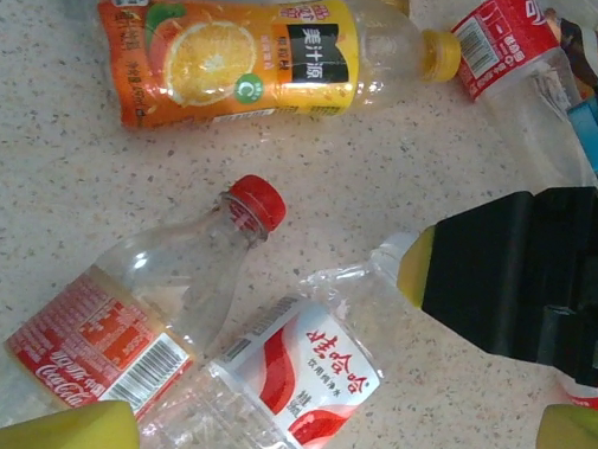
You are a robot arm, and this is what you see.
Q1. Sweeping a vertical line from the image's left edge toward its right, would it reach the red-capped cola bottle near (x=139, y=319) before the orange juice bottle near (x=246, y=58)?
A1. yes

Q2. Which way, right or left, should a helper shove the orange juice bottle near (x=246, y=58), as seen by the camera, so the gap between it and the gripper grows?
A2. left

